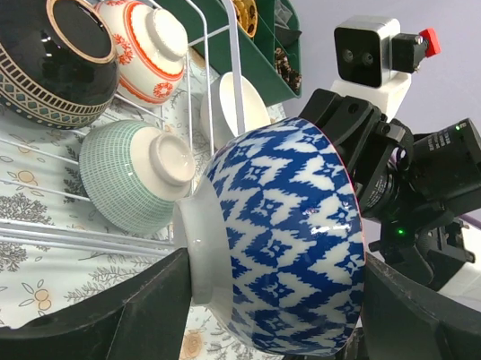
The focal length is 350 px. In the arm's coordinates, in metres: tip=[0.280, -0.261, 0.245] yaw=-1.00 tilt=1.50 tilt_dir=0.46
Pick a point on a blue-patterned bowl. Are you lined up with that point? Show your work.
Blue-patterned bowl: pixel (268, 226)
Going straight down, the gripper lands at: (10, 326)
Gap right in the image ≈ -0.027 m (measured in the arm's xy plane; from this camera angle, the point appears right of the landing spot)
Gap up in the image ≈ -0.003 m
Image right, in the arm's axes = (cos(yaw), sin(yaw)) = (cos(-1.00), sin(-1.00)) = (0.540, -0.841)
Image up, in the arm's axes = (-sin(yaw), cos(yaw)) = (0.841, 0.540)
Move = gap right · image right + gap up · image up = -0.027 · (0.540, -0.841) + (-0.003) · (0.841, 0.540) = (-0.017, 0.021) m
Goal = tip + move = (0.280, -0.261) + (-0.017, 0.021) = (0.263, -0.240) m
Distance to move = √((-0.017)² + 0.021²) = 0.027 m
Lined up (within 0.02 m)? 0.027 ≥ 0.02, so no
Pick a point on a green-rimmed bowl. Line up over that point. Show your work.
Green-rimmed bowl: pixel (136, 167)
Going straight down, the gripper lands at: (10, 326)
Gap right in the image ≈ 0.015 m
Gap up in the image ≈ 0.125 m
Image right, in the arm's axes = (cos(yaw), sin(yaw)) = (cos(-1.00), sin(-1.00)) = (0.540, -0.841)
Image up, in the arm's axes = (-sin(yaw), cos(yaw)) = (0.841, 0.540)
Move = gap right · image right + gap up · image up = 0.015 · (0.540, -0.841) + 0.125 · (0.841, 0.540) = (0.113, 0.055) m
Goal = tip + move = (0.280, -0.261) + (0.113, 0.055) = (0.393, -0.206) m
Distance to move = √(0.113² + 0.055²) = 0.126 m
Lined up before the move (within 0.02 m)? 0.126 ≥ 0.02, so no
